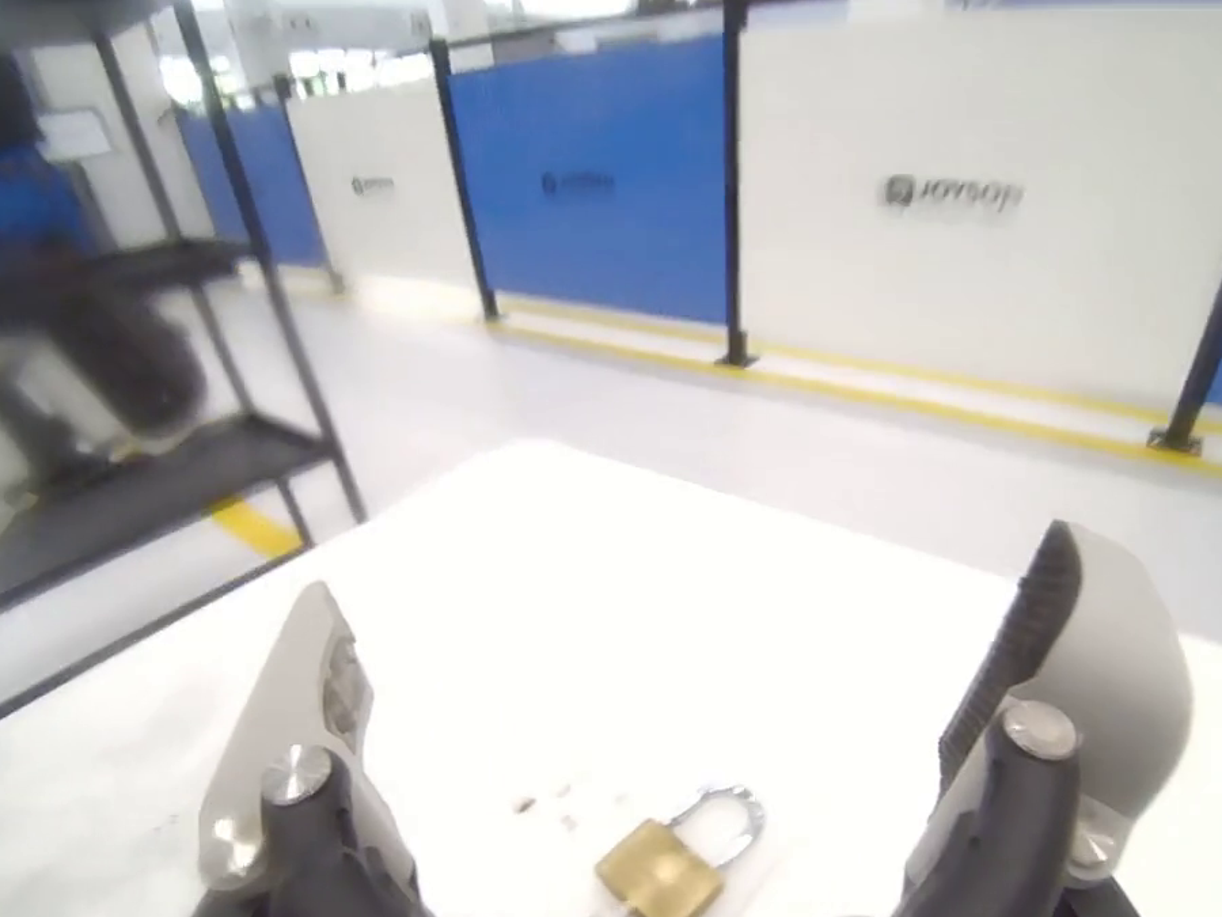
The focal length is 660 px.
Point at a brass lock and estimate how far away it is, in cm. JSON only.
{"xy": [667, 887], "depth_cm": 27.1}
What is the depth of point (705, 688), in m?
0.374
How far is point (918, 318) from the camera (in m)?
2.127
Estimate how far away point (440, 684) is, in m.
0.389
